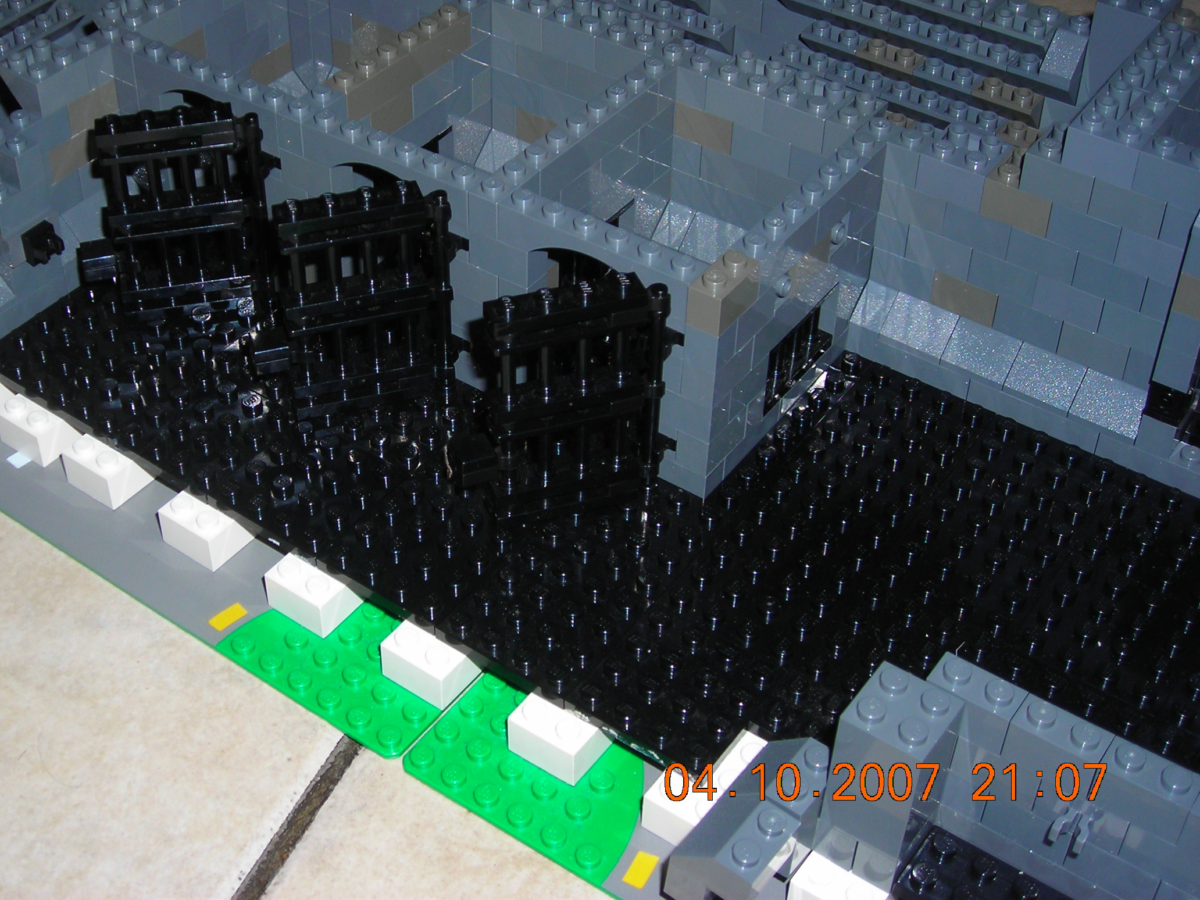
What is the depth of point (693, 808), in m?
0.334
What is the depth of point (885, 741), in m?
0.299
